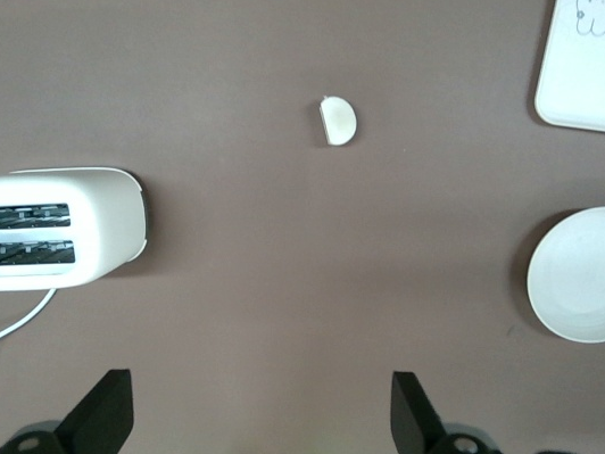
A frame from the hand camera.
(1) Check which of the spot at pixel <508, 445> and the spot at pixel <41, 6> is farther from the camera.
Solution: The spot at pixel <508, 445>.
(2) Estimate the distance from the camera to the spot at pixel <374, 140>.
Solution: 62.3 centimeters.
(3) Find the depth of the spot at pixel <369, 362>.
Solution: 67.7 centimeters.
